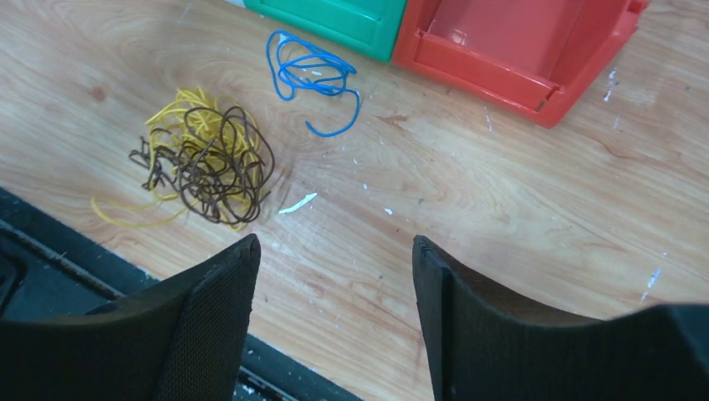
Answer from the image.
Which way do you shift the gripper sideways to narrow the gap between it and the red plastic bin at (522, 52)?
right
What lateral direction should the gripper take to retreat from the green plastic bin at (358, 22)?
left
